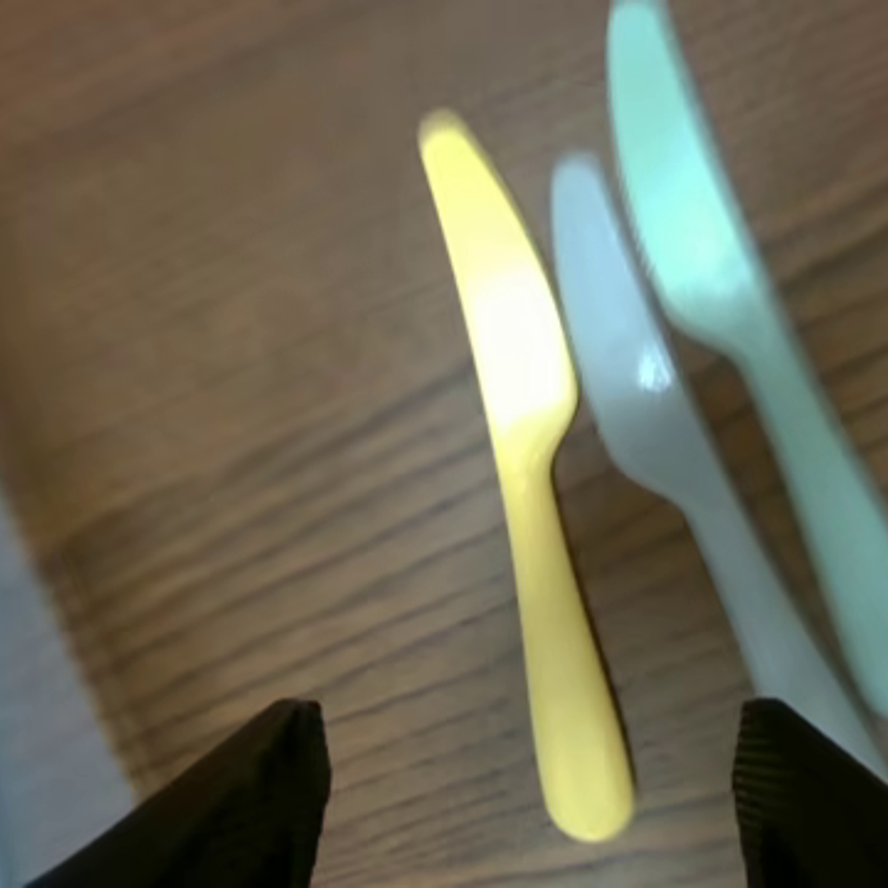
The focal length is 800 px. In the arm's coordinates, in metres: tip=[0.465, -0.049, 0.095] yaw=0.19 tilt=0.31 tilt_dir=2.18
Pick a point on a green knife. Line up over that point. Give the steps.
Green knife: at (773, 423)
Going straight down, the gripper lands at: (573, 525)
Offset right in the image ~ 0.045 m
Offset up in the image ~ 0.026 m
Image right, in the arm's axes = (cos(yaw), sin(yaw)) = (cos(0.19), sin(0.19)) = (0.982, 0.189)
Image up, in the arm's axes = (-sin(yaw), cos(yaw)) = (-0.189, 0.982)
Move = offset right * image right + offset up * image up = 0.045 * (0.982, 0.189) + 0.026 * (-0.189, 0.982) = (0.039, 0.034) m
New position = tip + move = (0.465, -0.049) + (0.039, 0.034) = (0.504, -0.015) m
Distance to move = sqrt(0.039**2 + 0.034**2) = 0.052 m
Lined up already (within 0.02 m)? 0.052 >= 0.02, so no
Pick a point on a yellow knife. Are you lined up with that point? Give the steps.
Yellow knife: at (521, 445)
Going straight down, the gripper lands at: (573, 525)
Offset right in the image ~ -0.013 m
Offset up in the image ~ 0.020 m
Image right, in the arm's axes = (cos(yaw), sin(yaw)) = (cos(0.19), sin(0.19)) = (0.982, 0.189)
Image up, in the arm's axes = (-sin(yaw), cos(yaw)) = (-0.189, 0.982)
Move = offset right * image right + offset up * image up = -0.013 * (0.982, 0.189) + 0.020 * (-0.189, 0.982) = (-0.017, 0.017) m
New position = tip + move = (0.465, -0.049) + (-0.017, 0.017) = (0.448, -0.032) m
Distance to move = sqrt((-0.017)**2 + 0.017**2) = 0.024 m
Lined up (within 0.02 m)? 0.024 >= 0.02, so no
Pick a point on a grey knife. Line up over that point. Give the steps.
Grey knife: at (684, 494)
Going straight down, the gripper lands at: (573, 525)
Offset right in the image ~ 0.025 m
Offset up in the image ~ 0.009 m
Image right, in the arm's axes = (cos(yaw), sin(yaw)) = (cos(0.19), sin(0.19)) = (0.982, 0.189)
Image up, in the arm's axes = (-sin(yaw), cos(yaw)) = (-0.189, 0.982)
Move = offset right * image right + offset up * image up = 0.025 * (0.982, 0.189) + 0.009 * (-0.189, 0.982) = (0.023, 0.014) m
New position = tip + move = (0.465, -0.049) + (0.023, 0.014) = (0.488, -0.035) m
Distance to move = sqrt(0.023**2 + 0.014**2) = 0.027 m
Lined up already (within 0.02 m)? 0.027 >= 0.02, so no
